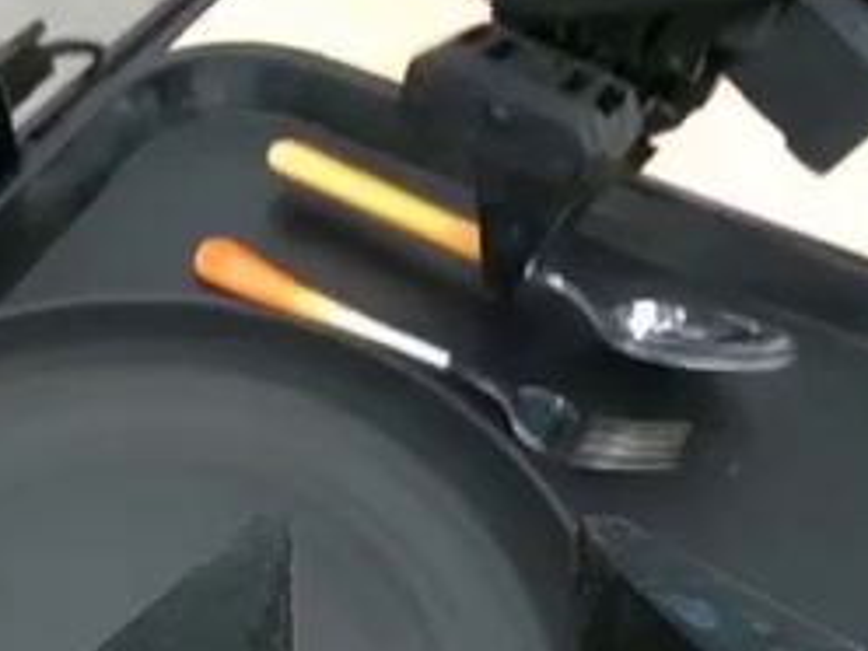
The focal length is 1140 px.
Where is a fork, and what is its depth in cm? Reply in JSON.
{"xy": [596, 442], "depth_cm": 36.3}
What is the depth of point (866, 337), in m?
0.398
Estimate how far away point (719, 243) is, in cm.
40.8
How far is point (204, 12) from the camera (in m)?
0.494
